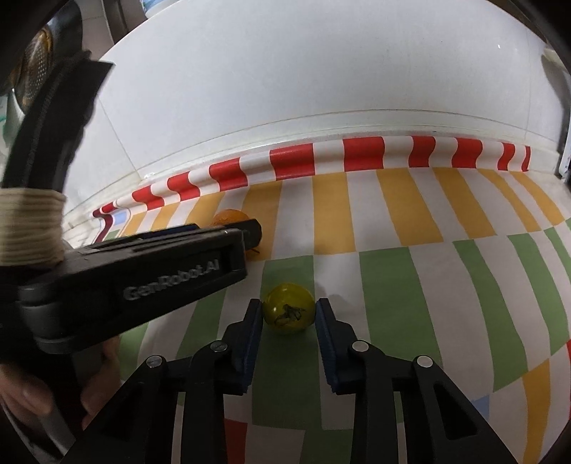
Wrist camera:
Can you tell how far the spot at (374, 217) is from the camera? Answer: It's roughly 17.0 cm from the lens.
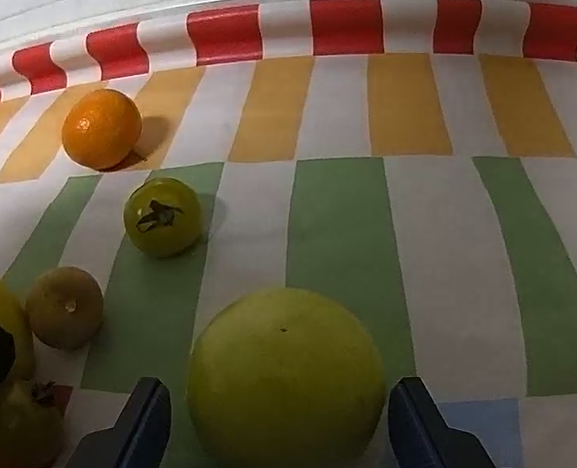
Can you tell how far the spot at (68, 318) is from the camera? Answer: It's roughly 14.5 cm from the lens.
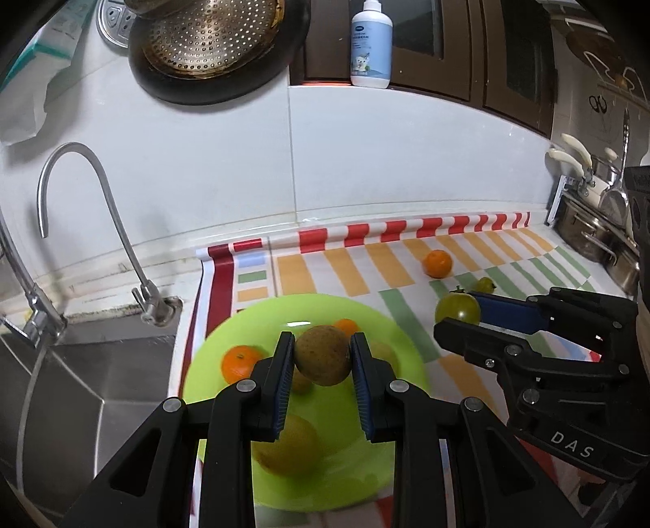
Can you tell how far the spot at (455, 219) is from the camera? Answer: It's roughly 40.8 cm from the lens.
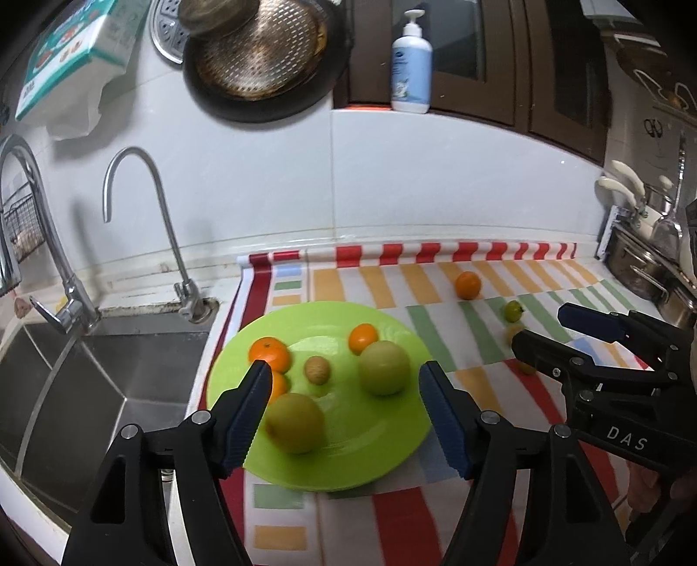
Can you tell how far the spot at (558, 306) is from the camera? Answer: It's roughly 33.9 cm from the lens.
